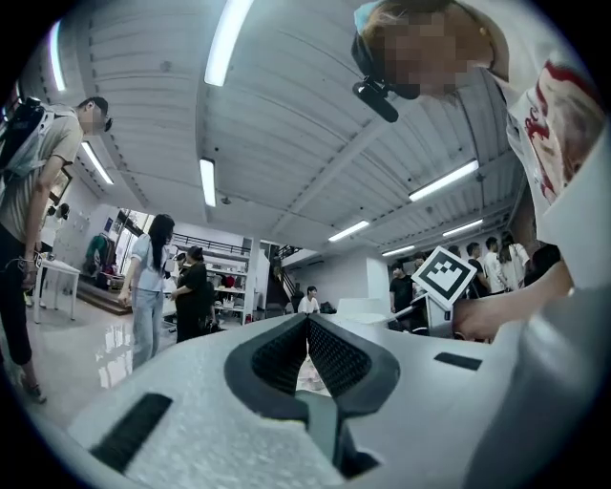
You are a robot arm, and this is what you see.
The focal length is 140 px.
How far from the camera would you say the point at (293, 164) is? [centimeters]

221 cm.

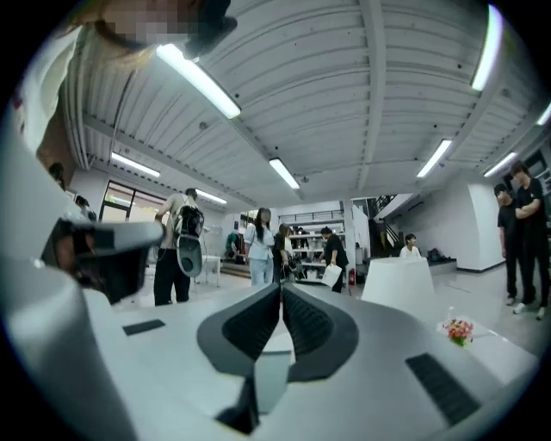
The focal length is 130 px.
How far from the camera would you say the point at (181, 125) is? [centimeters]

168 cm.

